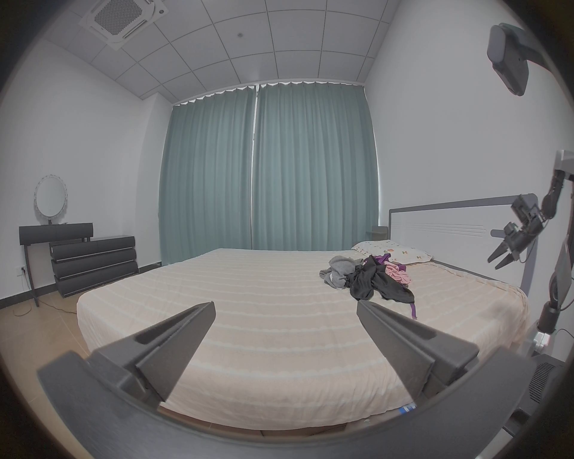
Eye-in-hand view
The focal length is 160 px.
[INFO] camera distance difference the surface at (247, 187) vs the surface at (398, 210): 0.59 meters.
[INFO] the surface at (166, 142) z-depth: 2.02 meters.
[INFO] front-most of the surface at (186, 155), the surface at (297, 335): The surface at (297, 335).
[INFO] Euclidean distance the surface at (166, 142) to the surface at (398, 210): 3.53 meters.
